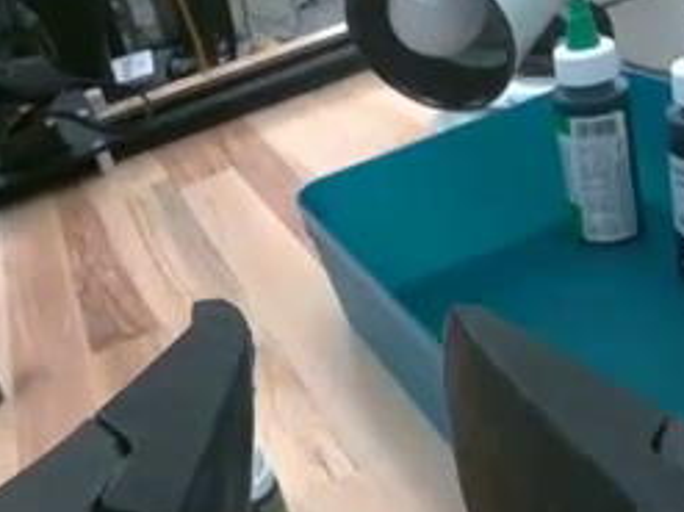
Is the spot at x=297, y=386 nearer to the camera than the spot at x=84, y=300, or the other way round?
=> the spot at x=297, y=386
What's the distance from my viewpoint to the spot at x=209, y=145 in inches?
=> approximately 28.1 inches
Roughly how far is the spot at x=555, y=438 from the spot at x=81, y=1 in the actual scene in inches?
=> approximately 48.5 inches
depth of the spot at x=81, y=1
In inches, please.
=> approximately 47.0 inches
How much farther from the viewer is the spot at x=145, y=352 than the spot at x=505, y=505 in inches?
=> approximately 14.7 inches
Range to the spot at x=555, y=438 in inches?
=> approximately 3.0 inches
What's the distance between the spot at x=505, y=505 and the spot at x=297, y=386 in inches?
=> approximately 12.7 inches
